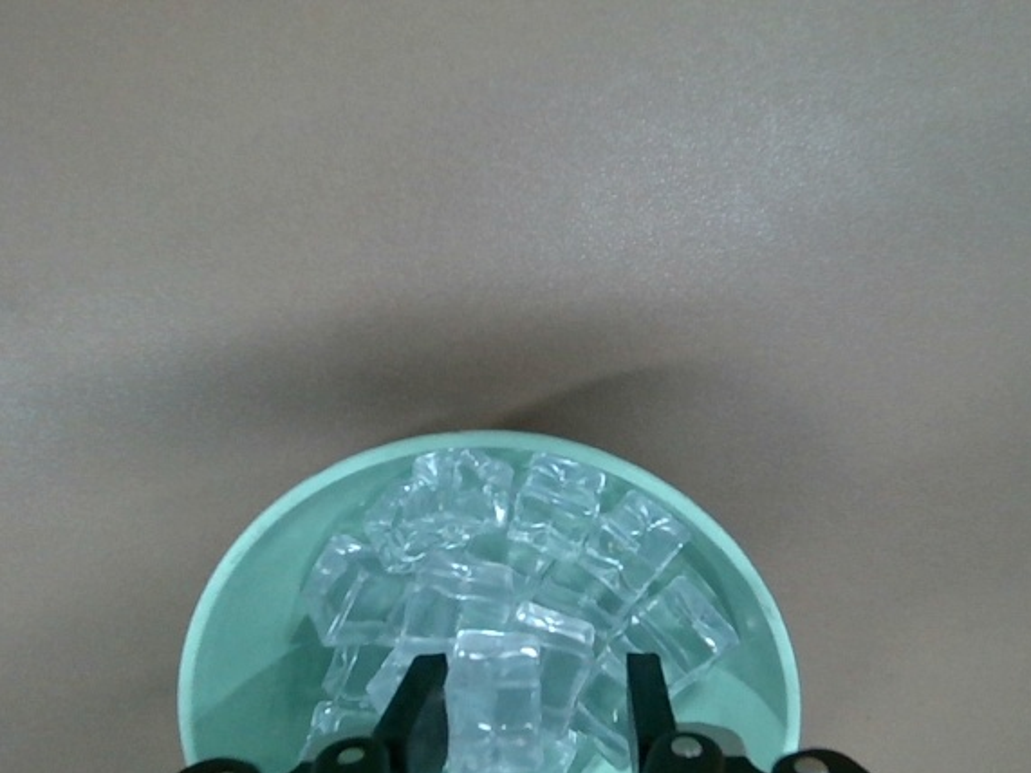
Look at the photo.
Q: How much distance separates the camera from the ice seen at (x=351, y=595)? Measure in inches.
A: 7.1 inches
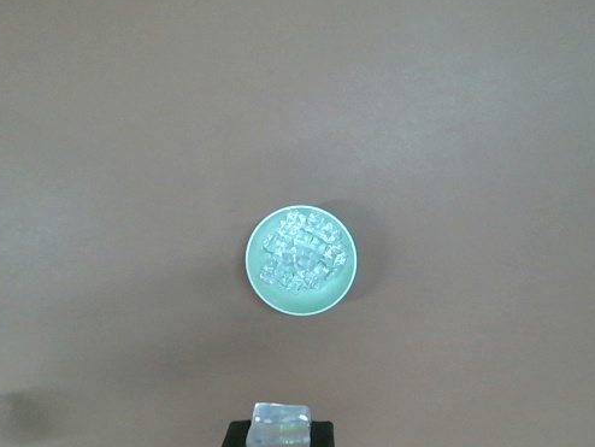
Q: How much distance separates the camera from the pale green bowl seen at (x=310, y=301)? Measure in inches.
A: 23.6 inches
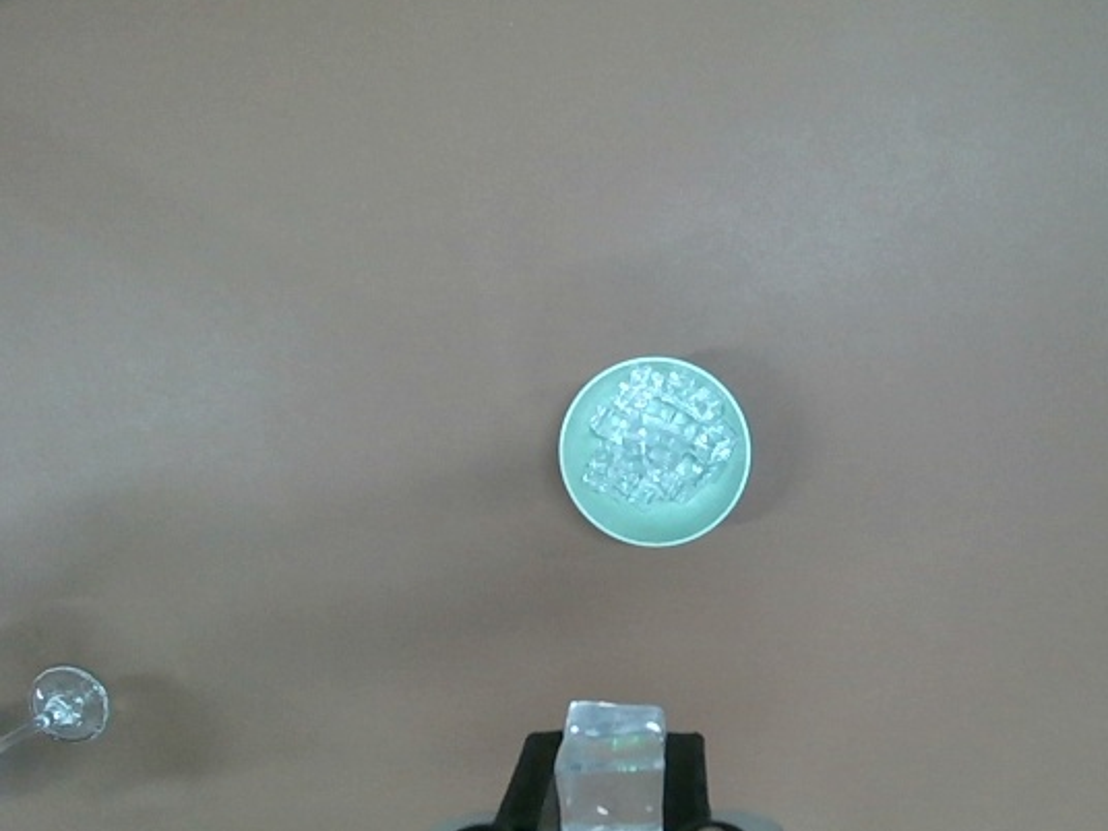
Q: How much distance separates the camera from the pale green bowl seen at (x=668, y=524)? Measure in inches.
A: 23.5 inches
